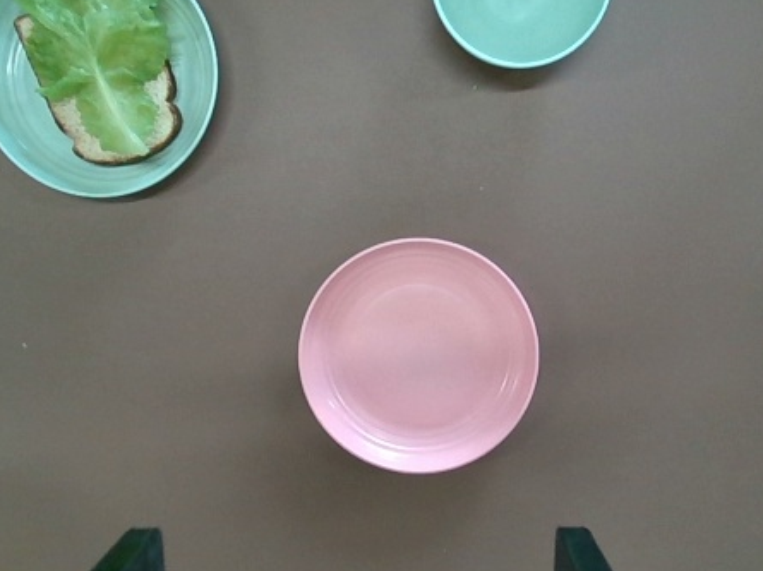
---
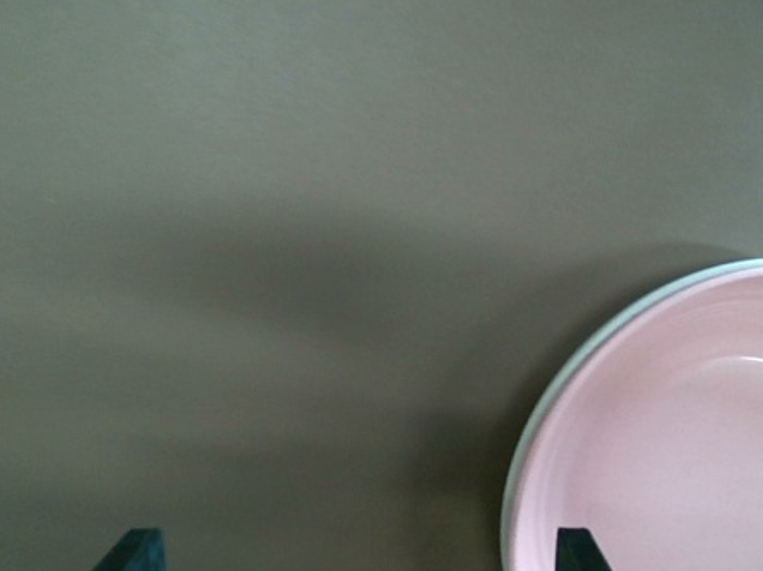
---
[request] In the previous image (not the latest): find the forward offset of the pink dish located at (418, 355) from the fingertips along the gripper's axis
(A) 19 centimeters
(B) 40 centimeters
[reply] B
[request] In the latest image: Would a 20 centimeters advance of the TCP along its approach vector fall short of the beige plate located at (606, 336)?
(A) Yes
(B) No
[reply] B
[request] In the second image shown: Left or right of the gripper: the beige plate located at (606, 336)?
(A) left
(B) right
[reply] B
